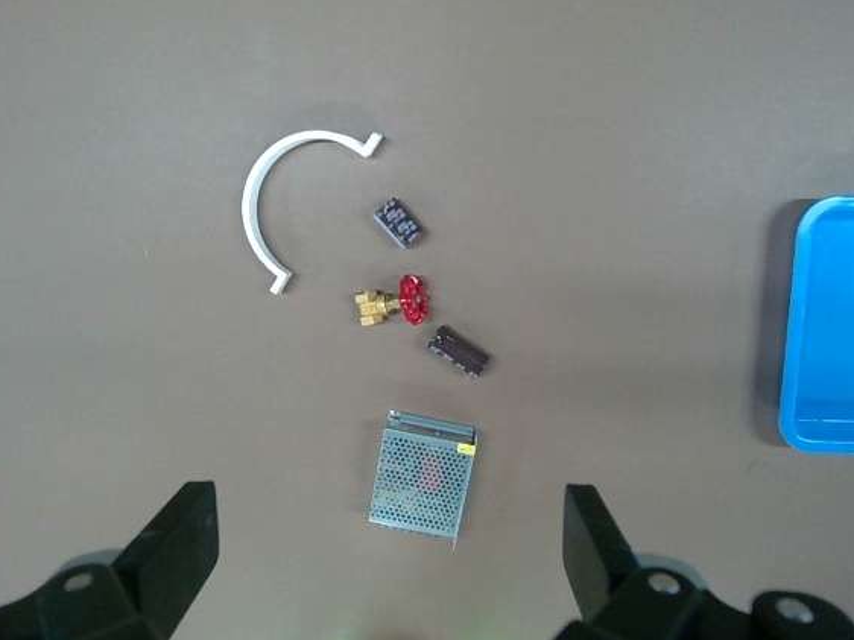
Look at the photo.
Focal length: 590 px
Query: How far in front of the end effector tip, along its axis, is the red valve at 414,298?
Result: around 0.437m
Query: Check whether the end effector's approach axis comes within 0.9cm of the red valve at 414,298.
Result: nope
